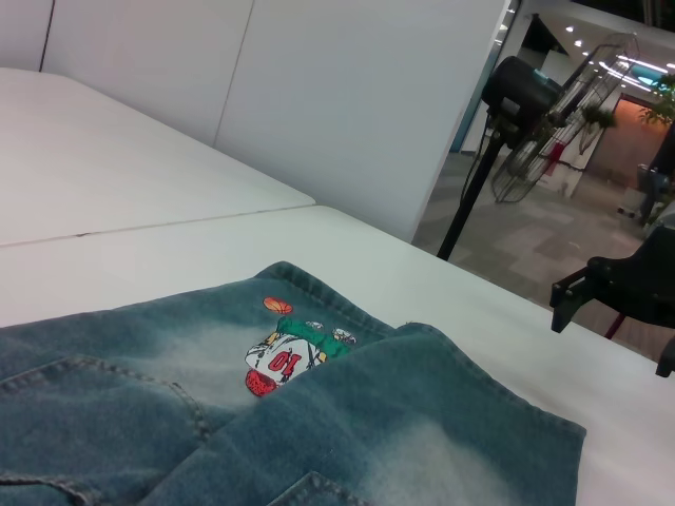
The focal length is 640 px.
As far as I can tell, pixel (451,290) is 31.8 in from the camera.
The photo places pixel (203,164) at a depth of 38.4 in.
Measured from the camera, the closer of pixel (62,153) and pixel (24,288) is pixel (24,288).
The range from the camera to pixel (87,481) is 11.7 in.
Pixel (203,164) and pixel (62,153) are 8.8 in apart.
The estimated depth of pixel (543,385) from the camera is 24.5 in.
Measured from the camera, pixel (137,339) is 17.4 in away.
